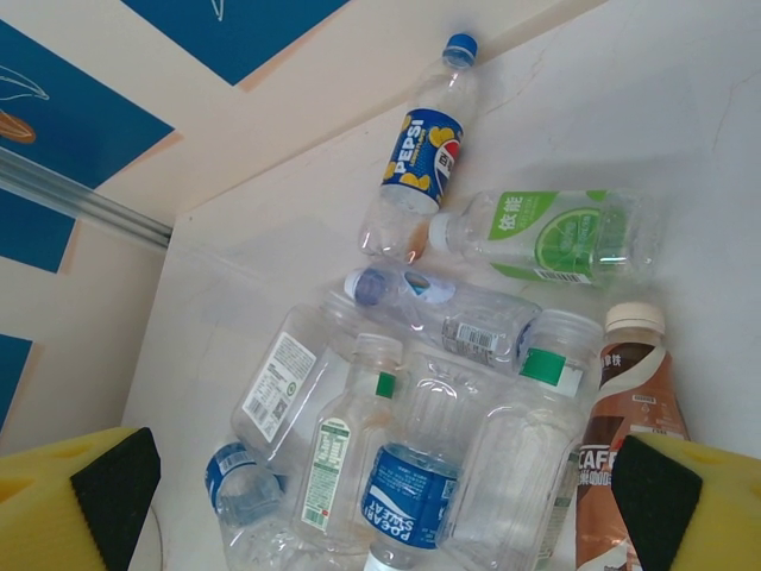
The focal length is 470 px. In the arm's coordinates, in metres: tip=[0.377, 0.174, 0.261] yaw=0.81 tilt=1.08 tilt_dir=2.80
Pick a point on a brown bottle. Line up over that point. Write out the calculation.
Brown bottle: at (635, 401)
Spot straight below the gripper: (641, 498)
Error right in the picture ≈ 0.016 m
Error up in the picture ≈ 0.046 m
Picture right, in the arm's axes = (cos(yaw), sin(yaw)) = (cos(0.81), sin(0.81)) = (0.689, 0.724)
Picture up, in the arm's axes = (-sin(yaw), cos(yaw)) = (-0.724, 0.689)
Move = error right × picture right + error up × picture up = 0.016 × (0.689, 0.724) + 0.046 × (-0.724, 0.689) = (-0.022, 0.043) m
Goal = tip + move = (0.377, 0.174) + (-0.022, 0.043) = (0.355, 0.217) m
Length of the move = √((-0.022)² + 0.043²) = 0.048 m
Lined up before the move (within 0.02 m)? 0.048 ≥ 0.02, so no
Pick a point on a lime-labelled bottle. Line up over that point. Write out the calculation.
Lime-labelled bottle: at (572, 237)
Spot straight below the gripper: (641, 498)
Error right in the picture ≈ 0.005 m (measured parallel to the ground, though from here the point appears left of the landing spot)
Error up in the picture ≈ 0.147 m
Picture right, in the arm's axes = (cos(yaw), sin(yaw)) = (cos(0.81), sin(0.81)) = (0.689, 0.724)
Picture up, in the arm's axes = (-sin(yaw), cos(yaw)) = (-0.724, 0.689)
Move = error right × picture right + error up × picture up = 0.005 × (0.689, 0.724) + 0.147 × (-0.724, 0.689) = (-0.103, 0.105) m
Goal = tip + move = (0.377, 0.174) + (-0.103, 0.105) = (0.274, 0.279) m
Length of the move = √((-0.103)² + 0.105²) = 0.147 m
Lined up before the move (within 0.02 m)? 0.147 ≥ 0.02, so no
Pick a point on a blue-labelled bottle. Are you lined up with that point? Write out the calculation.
Blue-labelled bottle: at (445, 101)
Spot straight below the gripper: (641, 498)
Error right in the picture ≈ -0.075 m
Error up in the picture ≈ 0.324 m
Picture right, in the arm's axes = (cos(yaw), sin(yaw)) = (cos(0.81), sin(0.81)) = (0.689, 0.724)
Picture up, in the arm's axes = (-sin(yaw), cos(yaw)) = (-0.724, 0.689)
Move = error right × picture right + error up × picture up = -0.075 × (0.689, 0.724) + 0.324 × (-0.724, 0.689) = (-0.286, 0.169) m
Goal = tip + move = (0.377, 0.174) + (-0.286, 0.169) = (0.091, 0.343) m
Length of the move = √((-0.286)² + 0.169²) = 0.332 m
Lined up (within 0.02 m)? 0.332 ≥ 0.02, so no
